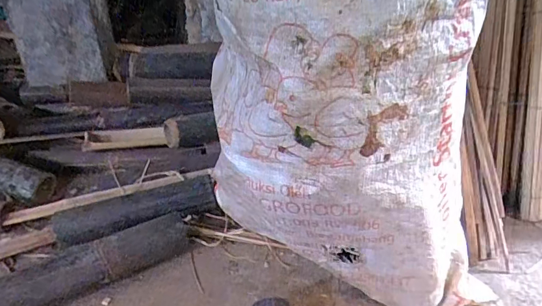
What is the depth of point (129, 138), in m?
1.002
